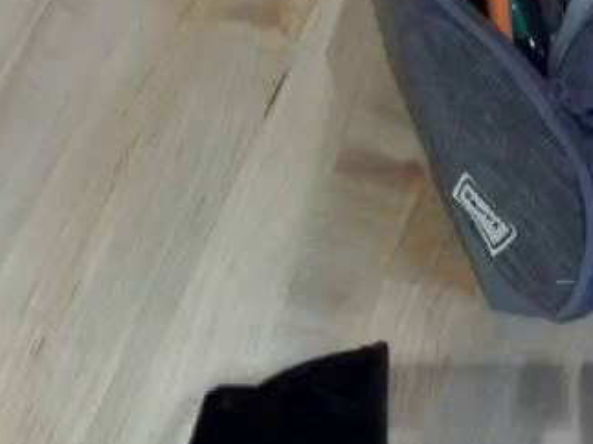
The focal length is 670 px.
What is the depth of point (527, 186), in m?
0.276
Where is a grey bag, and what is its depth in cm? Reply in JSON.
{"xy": [518, 129], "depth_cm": 26.9}
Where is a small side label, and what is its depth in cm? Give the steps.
Position in the image: (494, 228)
Opposite edges: (456, 186), (508, 247)
Apparent size = sqrt((508 - 456)^2 + (247 - 186)^2) = 80 px
Physical size ≈ 3.8 cm
Distance from the camera = focal length * physical size / apparent size = 670 * 3.8 / 80 = 31.8 cm
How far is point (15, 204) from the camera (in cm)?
34.4
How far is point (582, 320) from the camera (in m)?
0.334
